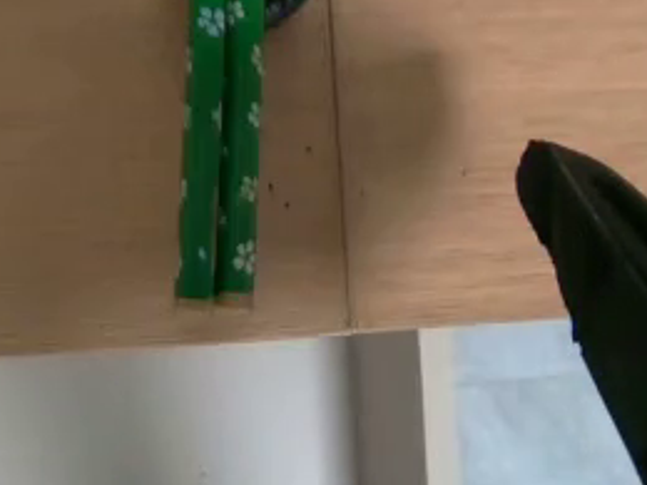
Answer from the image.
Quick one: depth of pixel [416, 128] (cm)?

15.8 cm.

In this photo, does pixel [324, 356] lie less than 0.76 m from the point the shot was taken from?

Yes.

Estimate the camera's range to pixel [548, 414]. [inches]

38.3 in.

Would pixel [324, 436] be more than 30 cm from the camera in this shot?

Yes.

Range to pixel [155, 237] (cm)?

15.0 cm.

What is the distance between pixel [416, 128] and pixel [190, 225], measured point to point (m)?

0.047 m.

